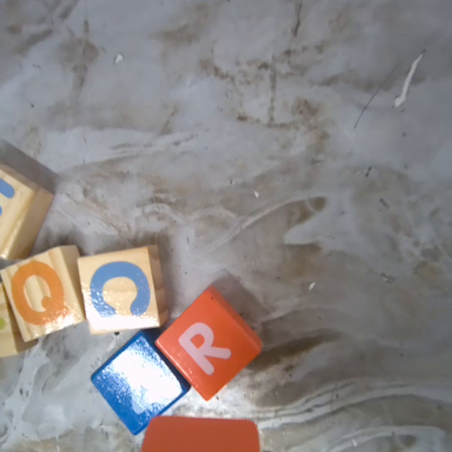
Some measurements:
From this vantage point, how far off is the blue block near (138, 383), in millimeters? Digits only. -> 136
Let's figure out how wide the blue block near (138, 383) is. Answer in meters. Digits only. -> 0.03
